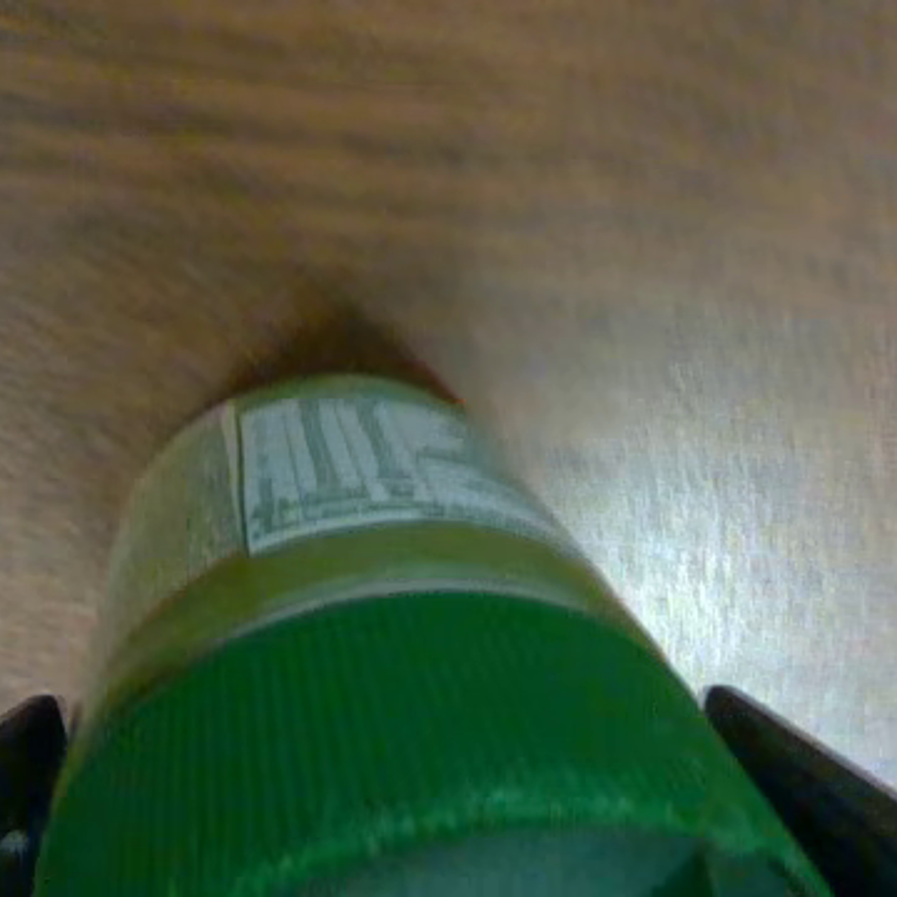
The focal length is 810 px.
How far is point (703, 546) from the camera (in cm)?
15.1
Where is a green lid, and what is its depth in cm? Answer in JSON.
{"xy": [439, 743], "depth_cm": 5.5}
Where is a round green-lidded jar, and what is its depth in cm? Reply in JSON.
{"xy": [394, 721], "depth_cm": 5.7}
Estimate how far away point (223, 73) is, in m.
0.11
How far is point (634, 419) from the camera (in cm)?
13.8
